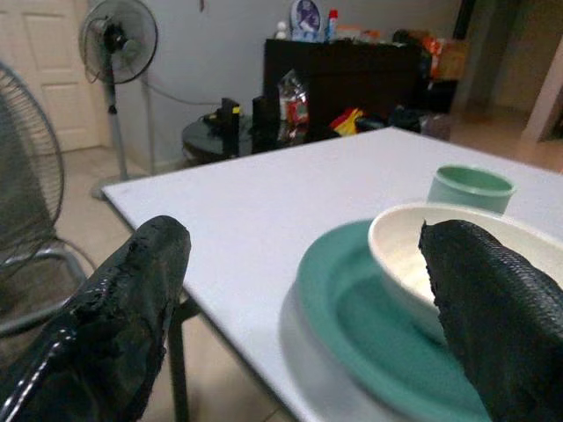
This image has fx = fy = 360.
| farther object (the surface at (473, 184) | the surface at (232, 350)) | The surface at (473, 184). |
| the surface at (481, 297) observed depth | 72 millimeters. |
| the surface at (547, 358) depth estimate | 59 millimeters. |
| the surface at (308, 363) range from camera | 252 millimeters. |
